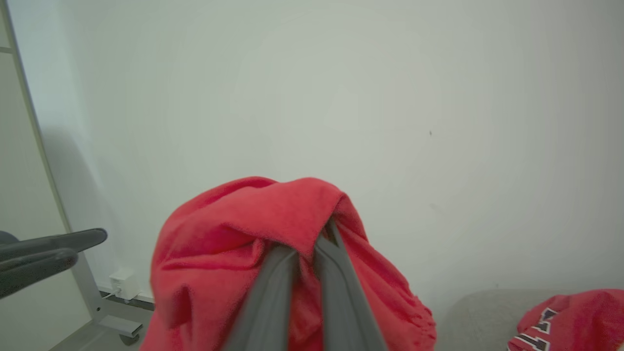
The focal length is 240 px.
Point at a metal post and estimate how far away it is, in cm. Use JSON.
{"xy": [87, 284], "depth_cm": 73.3}
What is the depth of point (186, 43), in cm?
55.8
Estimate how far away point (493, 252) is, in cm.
49.2
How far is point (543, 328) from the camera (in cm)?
22.3
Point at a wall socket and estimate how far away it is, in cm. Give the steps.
Pixel: (124, 283)
Opposite edges: (119, 269), (129, 300)
Apparent size = √((129 - 119)² + (300 - 269)²) = 33 px
Actual size ≈ 12.3 cm
Distance from the camera = focal length · actual size / apparent size = 240 · 12.3 / 33 = 89.5 cm
